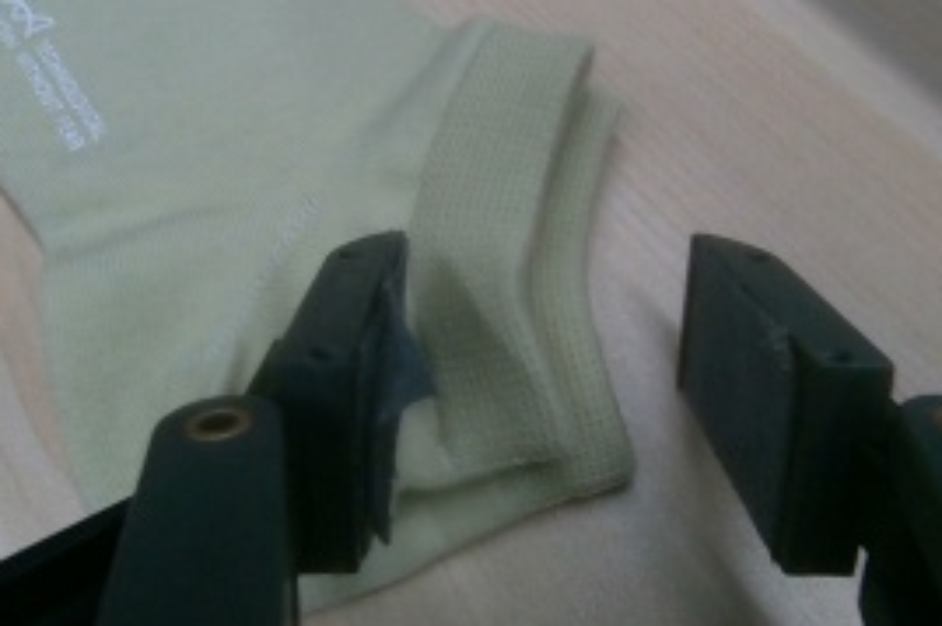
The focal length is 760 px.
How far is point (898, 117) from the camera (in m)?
0.13
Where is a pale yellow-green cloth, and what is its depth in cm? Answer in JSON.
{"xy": [225, 117], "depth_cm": 14.2}
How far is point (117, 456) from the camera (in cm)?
10.0
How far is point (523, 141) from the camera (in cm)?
11.0
